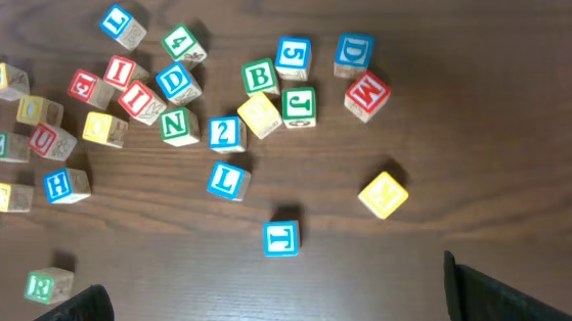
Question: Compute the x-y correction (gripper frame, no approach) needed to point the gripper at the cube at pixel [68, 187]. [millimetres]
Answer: Left by 212 mm, then down by 78 mm

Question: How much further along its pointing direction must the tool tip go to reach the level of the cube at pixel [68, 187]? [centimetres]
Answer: 24.0 cm

